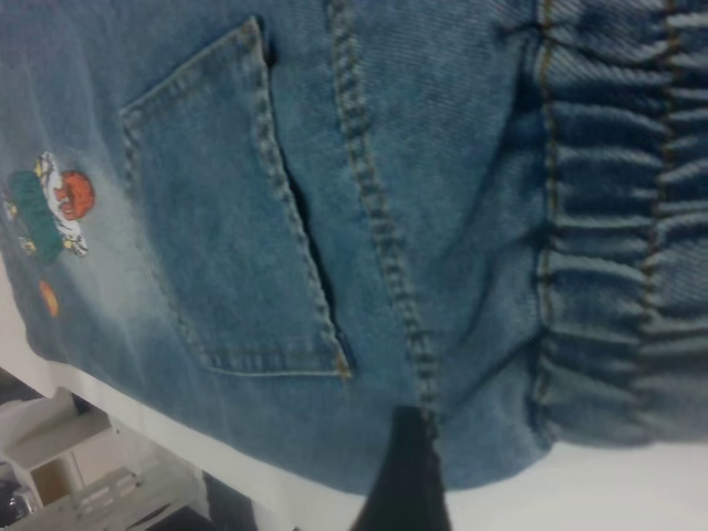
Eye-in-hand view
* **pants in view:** yes
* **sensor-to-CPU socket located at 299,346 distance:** no CPU socket visible
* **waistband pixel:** 620,277
